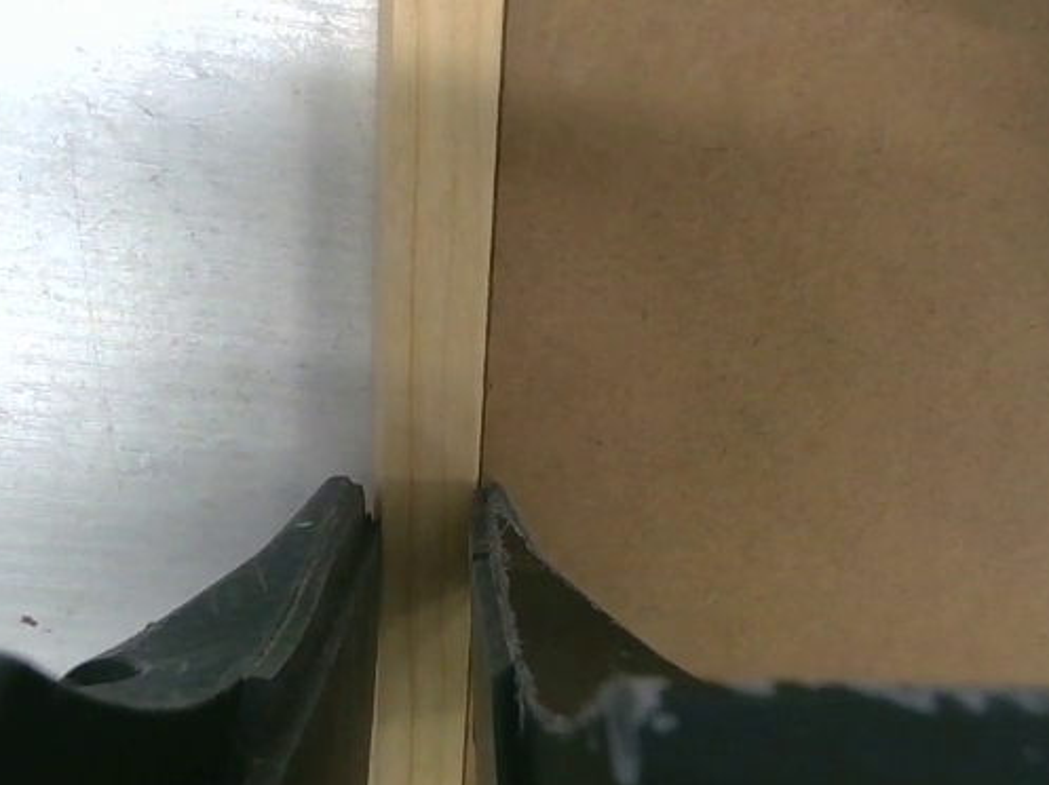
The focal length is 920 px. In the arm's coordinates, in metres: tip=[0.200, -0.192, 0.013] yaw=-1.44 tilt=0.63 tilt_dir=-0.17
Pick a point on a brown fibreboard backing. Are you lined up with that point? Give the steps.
Brown fibreboard backing: pixel (919, 351)
Going straight down, the gripper lands at: (419, 499)
Error right in the image: about 0.091 m
Error up in the image: about 0.020 m
Image right, in the arm's axes = (cos(yaw), sin(yaw)) = (cos(-1.44), sin(-1.44)) = (0.130, -0.991)
Image up, in the arm's axes = (-sin(yaw), cos(yaw)) = (0.991, 0.130)
Move = error right * image right + error up * image up = 0.091 * (0.130, -0.991) + 0.020 * (0.991, 0.130) = (0.032, -0.088) m
Goal = tip + move = (0.200, -0.192) + (0.032, -0.088) = (0.232, -0.280) m
Distance to move = sqrt(0.032^2 + (-0.088)^2) = 0.094 m
Lined up (within 0.02 m)? 0.094 >= 0.02, so no
